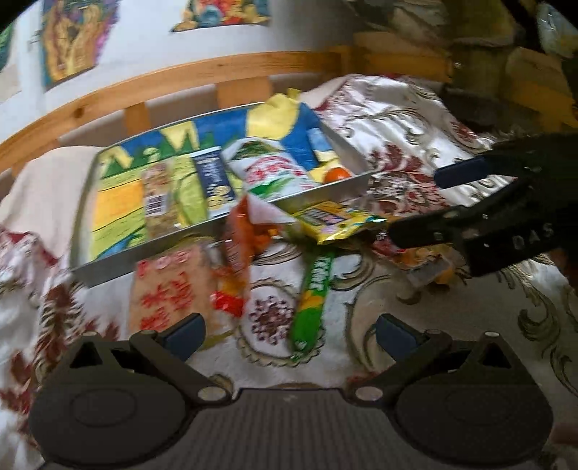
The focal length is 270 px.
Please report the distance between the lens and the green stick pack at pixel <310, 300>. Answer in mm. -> 181 millimetres
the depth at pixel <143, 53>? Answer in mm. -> 366 millimetres
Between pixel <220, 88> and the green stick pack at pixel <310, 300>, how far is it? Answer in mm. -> 466 millimetres
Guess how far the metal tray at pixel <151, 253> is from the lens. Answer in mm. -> 230 millimetres
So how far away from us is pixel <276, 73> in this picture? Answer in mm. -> 483 millimetres
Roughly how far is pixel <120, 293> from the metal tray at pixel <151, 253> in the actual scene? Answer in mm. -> 50 millimetres
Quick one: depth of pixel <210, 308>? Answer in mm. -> 177 millimetres
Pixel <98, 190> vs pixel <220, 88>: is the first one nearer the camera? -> yep
